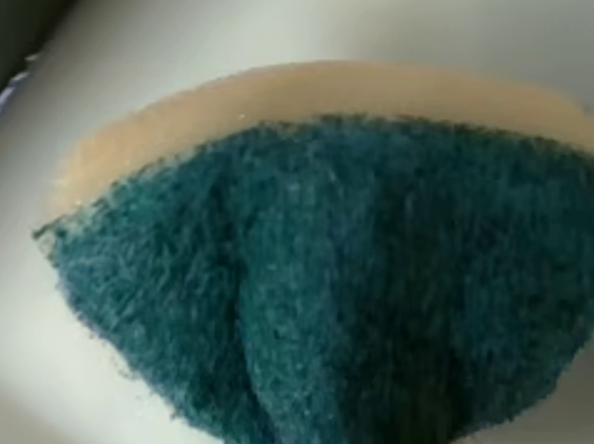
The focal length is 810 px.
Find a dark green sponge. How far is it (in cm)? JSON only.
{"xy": [343, 275], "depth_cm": 7.6}
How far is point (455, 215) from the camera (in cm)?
7.8
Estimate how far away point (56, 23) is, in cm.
12.4
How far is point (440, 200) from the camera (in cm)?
7.8
